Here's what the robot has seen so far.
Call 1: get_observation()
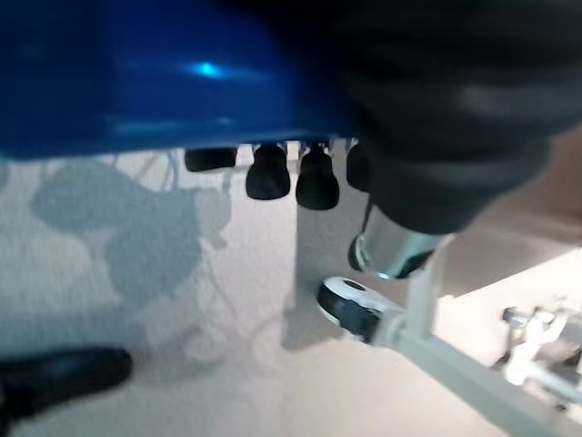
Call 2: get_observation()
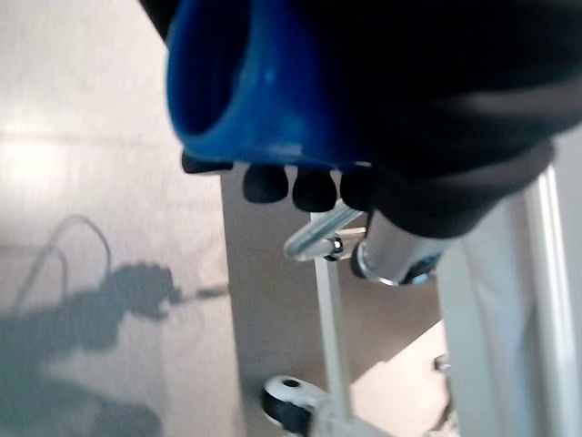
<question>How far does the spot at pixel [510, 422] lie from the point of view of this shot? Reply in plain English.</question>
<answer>It's roughly 17 cm from the lens.</answer>
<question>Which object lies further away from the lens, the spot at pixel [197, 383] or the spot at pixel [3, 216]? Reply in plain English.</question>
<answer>The spot at pixel [197, 383], by depth.</answer>
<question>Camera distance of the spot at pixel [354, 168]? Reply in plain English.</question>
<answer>The camera is 8 cm from the spot at pixel [354, 168].</answer>
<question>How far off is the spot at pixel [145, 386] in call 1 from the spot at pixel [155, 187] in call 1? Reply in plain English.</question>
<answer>I get 29 cm.</answer>
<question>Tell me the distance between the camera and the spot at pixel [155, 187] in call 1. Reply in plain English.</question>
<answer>Its depth is about 35 cm.</answer>
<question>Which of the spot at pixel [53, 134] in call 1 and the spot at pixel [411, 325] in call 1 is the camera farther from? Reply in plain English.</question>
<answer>The spot at pixel [411, 325] in call 1.</answer>
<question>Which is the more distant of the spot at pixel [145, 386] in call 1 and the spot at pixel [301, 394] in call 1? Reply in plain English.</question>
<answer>Farther: the spot at pixel [301, 394] in call 1</answer>
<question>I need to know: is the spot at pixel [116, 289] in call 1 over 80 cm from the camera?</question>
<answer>No</answer>
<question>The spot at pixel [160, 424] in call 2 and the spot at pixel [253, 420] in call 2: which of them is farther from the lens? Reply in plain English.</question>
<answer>The spot at pixel [253, 420] in call 2, it's more distant.</answer>
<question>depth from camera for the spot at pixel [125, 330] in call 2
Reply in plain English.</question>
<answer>41 cm or so.</answer>
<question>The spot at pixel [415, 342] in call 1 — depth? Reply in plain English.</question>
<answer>It's roughly 35 cm from the lens.</answer>
